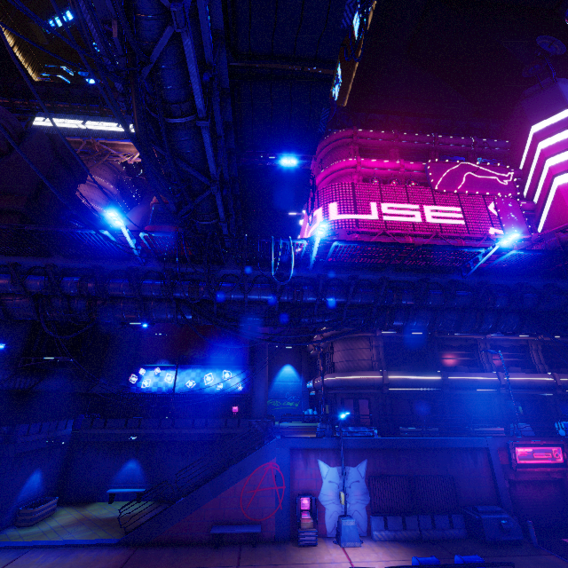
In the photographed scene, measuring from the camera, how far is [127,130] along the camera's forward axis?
5.47 metres

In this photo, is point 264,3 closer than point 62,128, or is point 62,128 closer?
point 264,3

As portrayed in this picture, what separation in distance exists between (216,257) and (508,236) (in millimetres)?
11781

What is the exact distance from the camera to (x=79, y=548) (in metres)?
13.8

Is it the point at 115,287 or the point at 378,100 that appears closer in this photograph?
the point at 115,287

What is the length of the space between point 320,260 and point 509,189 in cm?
3052

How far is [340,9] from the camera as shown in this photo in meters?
9.68

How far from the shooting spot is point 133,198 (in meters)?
51.9

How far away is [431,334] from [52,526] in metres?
29.1

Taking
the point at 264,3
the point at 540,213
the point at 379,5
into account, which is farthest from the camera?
the point at 379,5

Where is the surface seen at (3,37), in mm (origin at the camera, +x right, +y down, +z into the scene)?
(-2823, -2483, 2863)

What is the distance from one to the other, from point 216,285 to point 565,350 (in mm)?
33206

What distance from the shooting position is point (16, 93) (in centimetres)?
4006

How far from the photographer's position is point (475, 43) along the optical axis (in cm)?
4506

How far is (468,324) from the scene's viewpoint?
1532 cm

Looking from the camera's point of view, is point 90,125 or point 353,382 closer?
point 353,382

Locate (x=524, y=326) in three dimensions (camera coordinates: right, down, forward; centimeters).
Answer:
(1299, 228, 1537)

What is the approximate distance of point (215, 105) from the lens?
9898 mm

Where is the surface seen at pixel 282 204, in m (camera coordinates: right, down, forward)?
(-0.09, -5.43, 19.41)

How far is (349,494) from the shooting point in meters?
15.8

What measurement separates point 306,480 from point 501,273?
588 inches

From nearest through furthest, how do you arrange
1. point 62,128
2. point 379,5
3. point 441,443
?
point 441,443 → point 62,128 → point 379,5

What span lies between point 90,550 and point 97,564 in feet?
5.20
